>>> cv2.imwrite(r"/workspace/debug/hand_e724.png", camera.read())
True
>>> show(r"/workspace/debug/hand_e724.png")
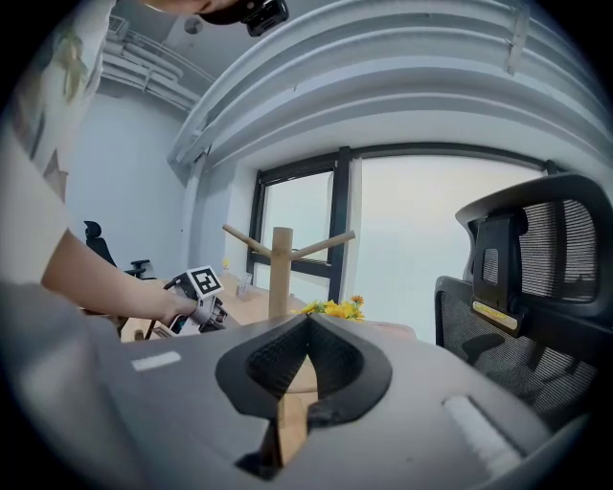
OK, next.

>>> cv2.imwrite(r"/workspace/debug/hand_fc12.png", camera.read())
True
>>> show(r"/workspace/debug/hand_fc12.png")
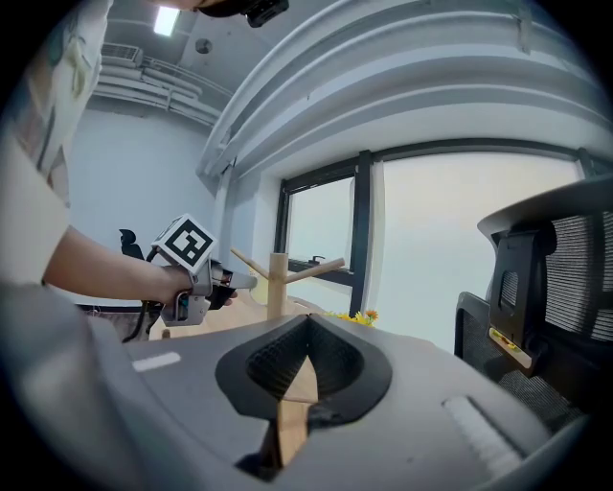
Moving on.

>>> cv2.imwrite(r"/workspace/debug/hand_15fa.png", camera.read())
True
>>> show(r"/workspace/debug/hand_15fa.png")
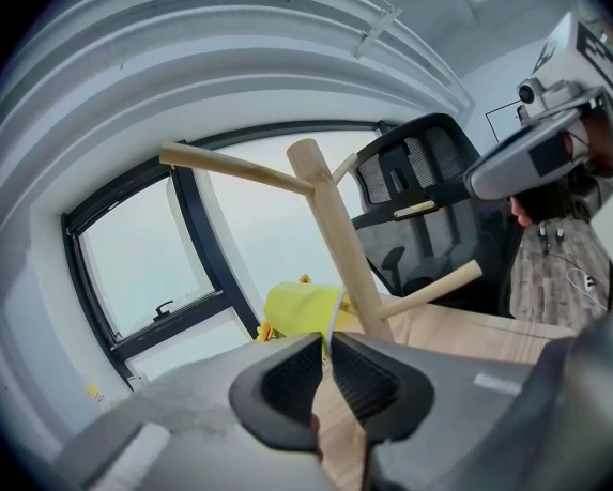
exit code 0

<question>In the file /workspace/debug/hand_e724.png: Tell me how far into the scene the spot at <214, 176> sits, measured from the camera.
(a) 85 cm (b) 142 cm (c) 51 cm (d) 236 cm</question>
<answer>b</answer>
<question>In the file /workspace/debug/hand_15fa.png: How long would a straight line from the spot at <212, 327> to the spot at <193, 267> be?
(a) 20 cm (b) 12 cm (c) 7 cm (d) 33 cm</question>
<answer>d</answer>
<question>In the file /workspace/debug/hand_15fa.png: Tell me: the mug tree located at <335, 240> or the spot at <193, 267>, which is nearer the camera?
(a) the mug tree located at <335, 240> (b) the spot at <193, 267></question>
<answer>a</answer>
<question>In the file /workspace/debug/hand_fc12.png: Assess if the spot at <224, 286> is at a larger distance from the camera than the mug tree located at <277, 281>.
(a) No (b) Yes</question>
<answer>b</answer>
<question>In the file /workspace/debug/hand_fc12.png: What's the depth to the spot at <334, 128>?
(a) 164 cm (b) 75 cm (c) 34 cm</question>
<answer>b</answer>
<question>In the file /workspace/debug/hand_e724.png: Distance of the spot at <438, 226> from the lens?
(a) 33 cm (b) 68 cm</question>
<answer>b</answer>
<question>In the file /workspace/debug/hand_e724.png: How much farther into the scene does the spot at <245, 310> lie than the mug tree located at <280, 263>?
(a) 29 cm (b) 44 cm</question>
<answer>b</answer>
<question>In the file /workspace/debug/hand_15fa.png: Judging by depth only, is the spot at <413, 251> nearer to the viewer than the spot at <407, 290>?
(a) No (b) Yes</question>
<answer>b</answer>
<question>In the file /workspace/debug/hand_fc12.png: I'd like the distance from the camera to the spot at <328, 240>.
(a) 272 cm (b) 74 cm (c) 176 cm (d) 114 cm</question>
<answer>d</answer>
